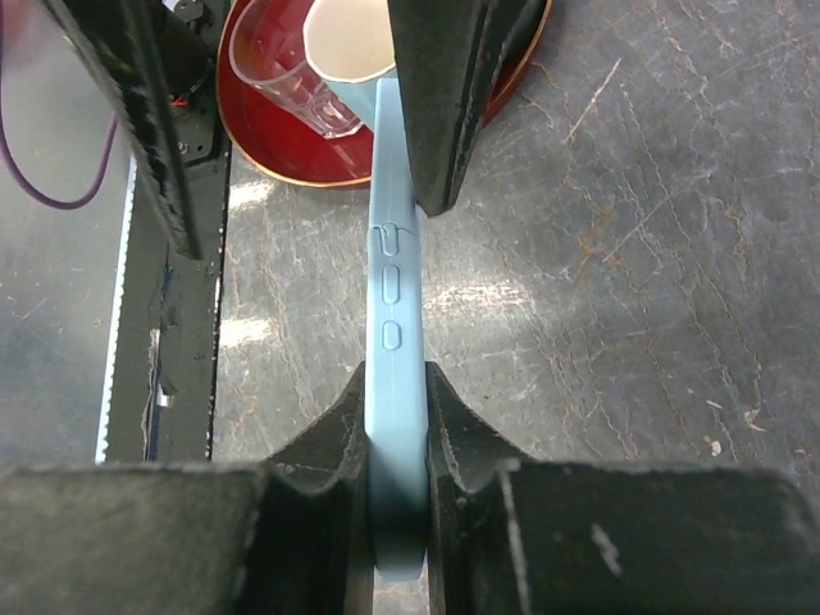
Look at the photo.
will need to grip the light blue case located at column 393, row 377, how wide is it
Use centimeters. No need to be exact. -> 1 centimeter
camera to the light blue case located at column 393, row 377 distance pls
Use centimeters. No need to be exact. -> 10 centimeters
